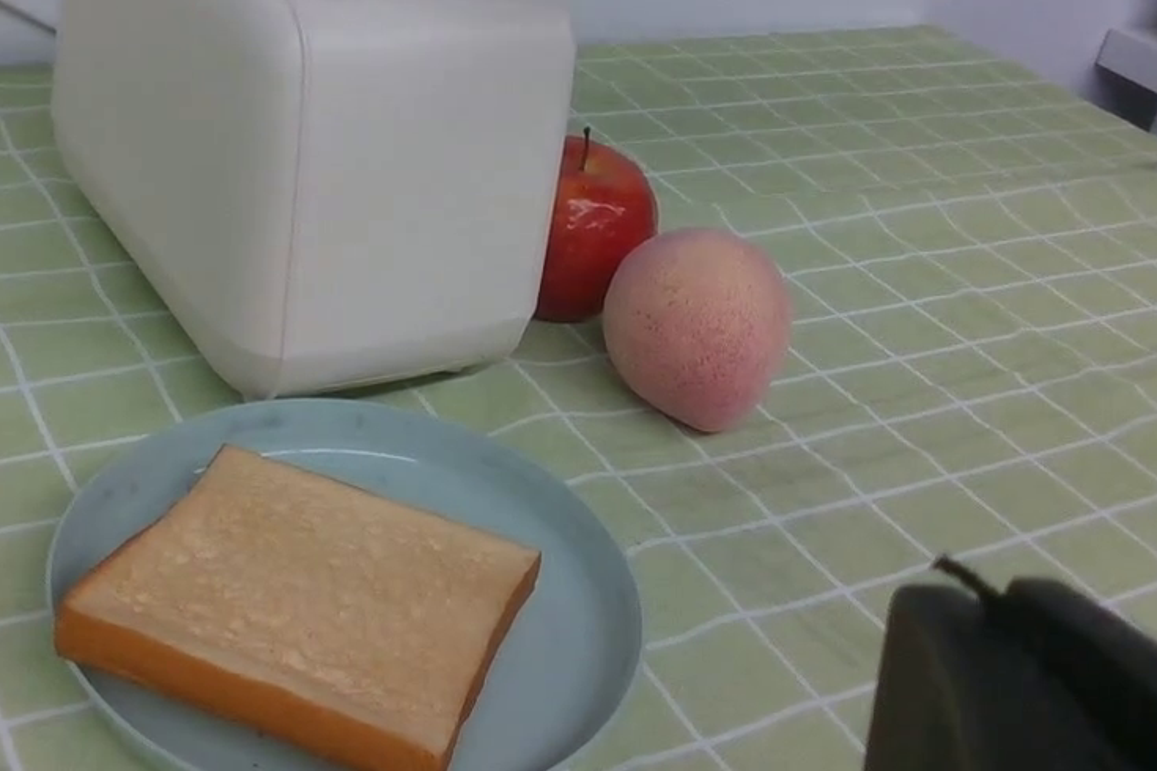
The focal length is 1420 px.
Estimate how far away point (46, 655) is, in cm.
41.8
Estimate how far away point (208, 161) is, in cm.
50.0
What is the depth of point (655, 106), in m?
0.912
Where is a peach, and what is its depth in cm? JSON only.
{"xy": [694, 318], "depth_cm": 54.9}
